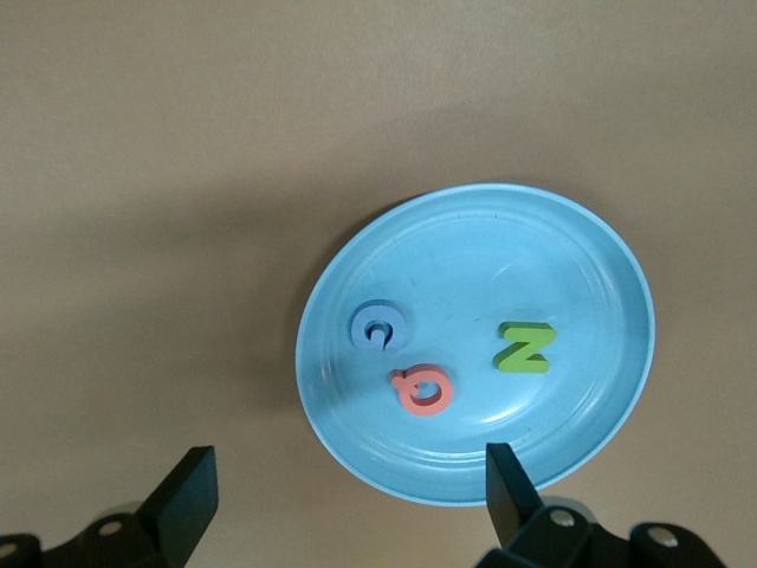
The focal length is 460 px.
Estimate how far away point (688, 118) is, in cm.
23.7
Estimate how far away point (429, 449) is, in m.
0.291
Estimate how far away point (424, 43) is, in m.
0.219
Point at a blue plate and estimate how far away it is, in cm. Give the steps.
Pixel: (591, 262)
Edges: (299, 393), (650, 295)
Size in pixels = √((650 − 299)² + (393 − 295)²) = 364 px
True size ≈ 19.4 cm
Depth = focal length × true size / size in pixels = 460 × 19.4 / 364 = 24.5 cm
